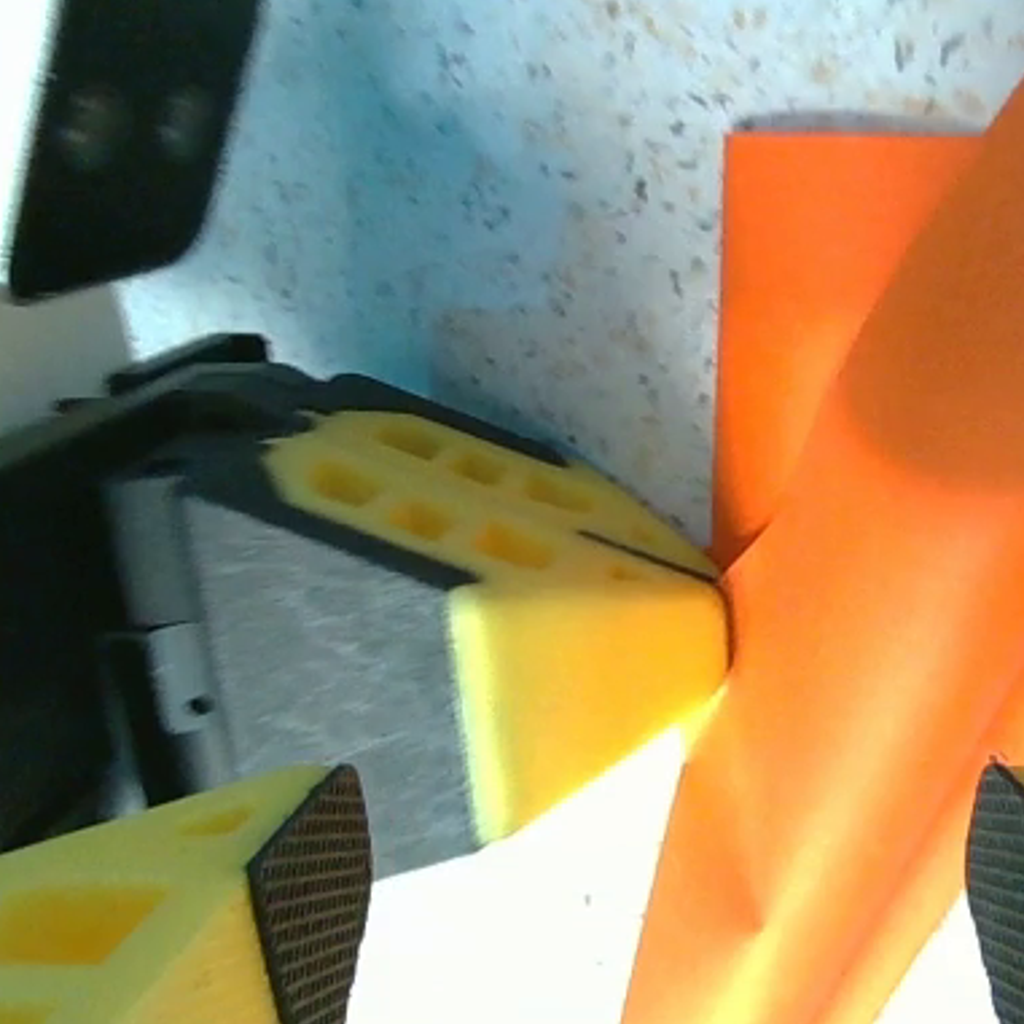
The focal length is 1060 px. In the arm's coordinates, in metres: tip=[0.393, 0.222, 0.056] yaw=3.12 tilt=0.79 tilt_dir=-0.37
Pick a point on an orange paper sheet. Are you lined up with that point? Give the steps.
Orange paper sheet: at (979, 482)
Going straight down, the gripper lands at: (862, 697)
Offset right in the image ≈ 0.011 m
Offset up in the image ≈ 0.025 m
Image right, in the arm's axes = (cos(yaw), sin(yaw)) = (cos(3.12), sin(3.12)) = (-1.000, 0.022)
Image up, in the arm's axes = (-sin(yaw), cos(yaw)) = (-0.022, -1.000)
Move = offset right × image right + offset up × image up = 0.011 × (-1.000, 0.022) + 0.025 × (-0.022, -1.000) = (-0.012, -0.025) m
Target = tip + move = (0.393, 0.222) + (-0.012, -0.025) = (0.381, 0.197) m
Length of the move = √((-0.012)² + (-0.025)²) = 0.028 m
Lined up (within 0.02 m)? 0.028 ≥ 0.02, so no
